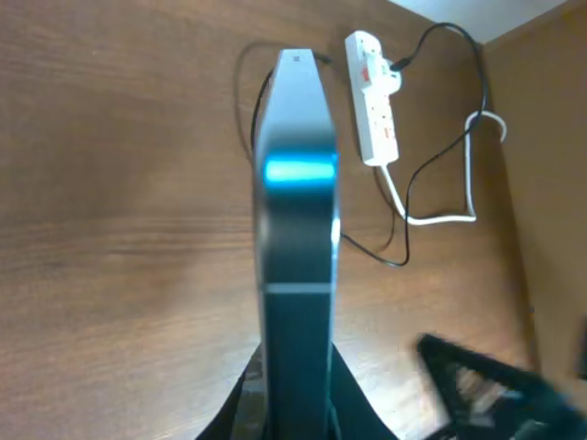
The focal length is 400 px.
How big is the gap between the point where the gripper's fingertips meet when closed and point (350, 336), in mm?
460

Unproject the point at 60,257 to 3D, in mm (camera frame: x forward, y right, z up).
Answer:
(346, -202, -32)

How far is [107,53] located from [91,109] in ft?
0.211

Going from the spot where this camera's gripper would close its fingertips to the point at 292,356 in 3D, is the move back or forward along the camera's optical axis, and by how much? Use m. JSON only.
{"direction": "back", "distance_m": 0.034}

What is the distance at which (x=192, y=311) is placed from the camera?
0.408 meters

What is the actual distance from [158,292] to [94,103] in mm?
193

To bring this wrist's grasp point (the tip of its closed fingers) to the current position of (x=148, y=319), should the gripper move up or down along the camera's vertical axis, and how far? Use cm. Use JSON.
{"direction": "down", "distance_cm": 6.2}

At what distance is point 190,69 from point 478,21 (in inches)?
26.81

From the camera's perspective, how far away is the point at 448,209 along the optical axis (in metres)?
0.725

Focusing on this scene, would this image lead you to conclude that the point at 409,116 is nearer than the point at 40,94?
No

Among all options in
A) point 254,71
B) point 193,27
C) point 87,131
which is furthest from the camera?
point 254,71

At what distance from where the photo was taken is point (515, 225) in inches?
34.75

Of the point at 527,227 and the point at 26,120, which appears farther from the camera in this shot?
the point at 527,227

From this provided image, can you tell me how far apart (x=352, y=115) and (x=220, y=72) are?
0.220 m

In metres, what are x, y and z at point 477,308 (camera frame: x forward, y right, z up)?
(0.732, 0.344, -0.166)

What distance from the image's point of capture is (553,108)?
0.828 meters

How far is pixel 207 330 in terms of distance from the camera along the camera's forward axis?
1.360 feet

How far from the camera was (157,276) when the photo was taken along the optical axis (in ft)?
1.287

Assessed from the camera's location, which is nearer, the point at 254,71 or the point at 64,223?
the point at 64,223

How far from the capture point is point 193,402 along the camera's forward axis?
0.394 metres

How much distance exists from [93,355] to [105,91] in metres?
0.249

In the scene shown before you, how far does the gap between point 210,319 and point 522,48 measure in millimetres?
898

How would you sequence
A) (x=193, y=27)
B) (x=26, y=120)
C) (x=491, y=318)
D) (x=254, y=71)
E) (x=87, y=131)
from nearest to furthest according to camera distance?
1. (x=26, y=120)
2. (x=87, y=131)
3. (x=193, y=27)
4. (x=254, y=71)
5. (x=491, y=318)

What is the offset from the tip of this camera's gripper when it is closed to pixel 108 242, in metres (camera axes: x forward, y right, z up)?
(0.275, -0.173, 0.013)

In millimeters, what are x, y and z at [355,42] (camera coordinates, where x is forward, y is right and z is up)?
(603, 94, 271)

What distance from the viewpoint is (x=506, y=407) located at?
218mm

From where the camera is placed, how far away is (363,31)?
0.657 m
